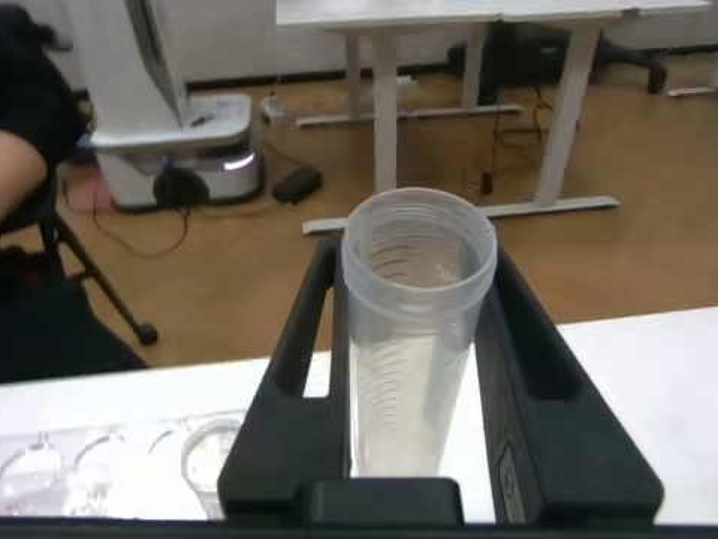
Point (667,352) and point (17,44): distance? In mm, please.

1001 mm.

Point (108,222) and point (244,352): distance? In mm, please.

919 mm.

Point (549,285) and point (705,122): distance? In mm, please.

1624 mm.

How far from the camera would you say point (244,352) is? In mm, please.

1315 mm.

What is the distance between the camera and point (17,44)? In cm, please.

78.9 cm.

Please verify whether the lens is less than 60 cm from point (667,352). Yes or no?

Yes.

